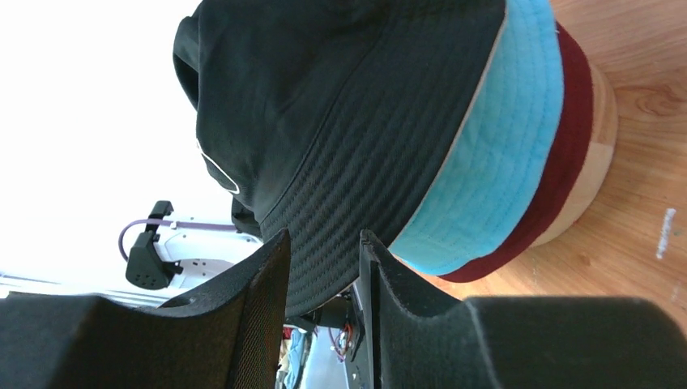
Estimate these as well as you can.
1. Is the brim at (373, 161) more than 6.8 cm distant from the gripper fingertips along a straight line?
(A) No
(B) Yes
A
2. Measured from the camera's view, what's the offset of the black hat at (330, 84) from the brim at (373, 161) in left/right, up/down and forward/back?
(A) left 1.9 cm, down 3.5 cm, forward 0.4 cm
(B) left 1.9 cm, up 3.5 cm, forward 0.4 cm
B
